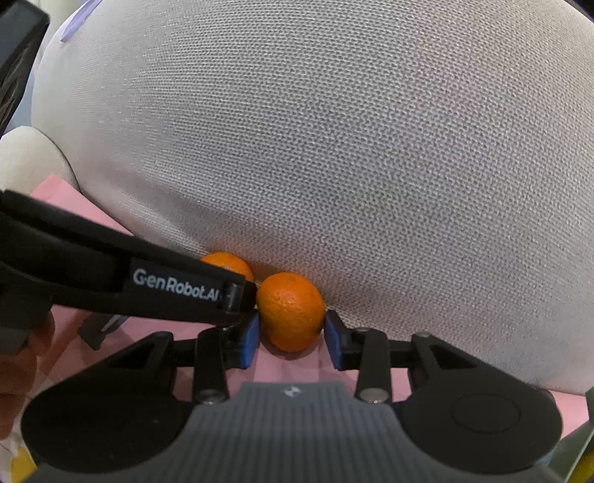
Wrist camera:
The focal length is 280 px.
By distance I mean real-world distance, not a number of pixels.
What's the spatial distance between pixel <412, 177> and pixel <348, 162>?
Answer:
about 29 mm
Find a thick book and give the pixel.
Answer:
not in frame
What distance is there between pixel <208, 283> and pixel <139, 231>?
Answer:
about 130 mm
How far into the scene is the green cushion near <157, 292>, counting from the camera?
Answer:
can't see any green cushion
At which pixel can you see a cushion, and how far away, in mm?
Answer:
<334, 148>, 118 mm
